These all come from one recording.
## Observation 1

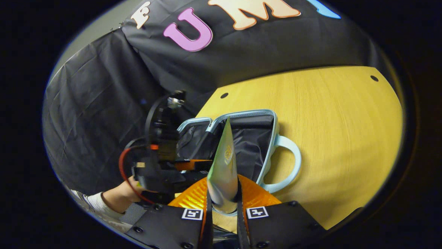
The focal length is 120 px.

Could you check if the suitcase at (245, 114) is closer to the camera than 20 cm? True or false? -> False.
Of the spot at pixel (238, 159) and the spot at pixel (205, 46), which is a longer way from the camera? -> The farther one is the spot at pixel (205, 46).
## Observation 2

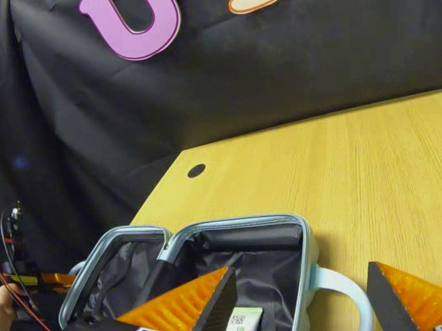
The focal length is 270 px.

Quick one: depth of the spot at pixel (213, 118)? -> Roughly 66.8 cm.
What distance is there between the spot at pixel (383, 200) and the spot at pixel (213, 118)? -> It comes to 46.4 cm.
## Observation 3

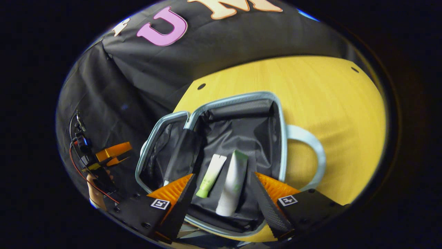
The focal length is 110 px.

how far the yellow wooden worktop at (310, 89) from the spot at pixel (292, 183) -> Estimated: 29.6 cm.
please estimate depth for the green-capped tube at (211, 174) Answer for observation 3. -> Close to 23.1 cm.
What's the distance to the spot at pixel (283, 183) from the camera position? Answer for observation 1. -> Looks like 22.3 cm.
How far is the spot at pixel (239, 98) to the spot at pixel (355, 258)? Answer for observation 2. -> Just about 47.1 cm.
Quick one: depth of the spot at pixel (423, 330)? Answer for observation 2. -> 6.2 cm, roughly.
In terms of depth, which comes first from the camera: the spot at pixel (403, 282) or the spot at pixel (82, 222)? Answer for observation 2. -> I'd say the spot at pixel (403, 282).
